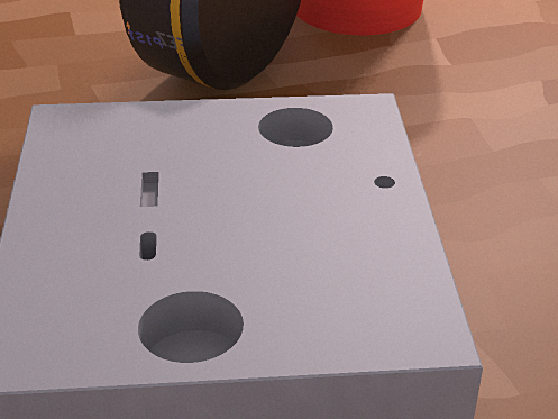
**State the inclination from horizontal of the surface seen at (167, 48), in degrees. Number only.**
70

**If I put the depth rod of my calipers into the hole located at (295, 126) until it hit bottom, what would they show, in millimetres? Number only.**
12

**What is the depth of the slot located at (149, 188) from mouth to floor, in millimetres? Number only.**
4

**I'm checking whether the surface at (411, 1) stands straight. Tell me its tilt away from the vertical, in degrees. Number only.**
5

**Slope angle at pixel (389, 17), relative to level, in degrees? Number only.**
86

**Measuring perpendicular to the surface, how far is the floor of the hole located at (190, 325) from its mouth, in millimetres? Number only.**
13

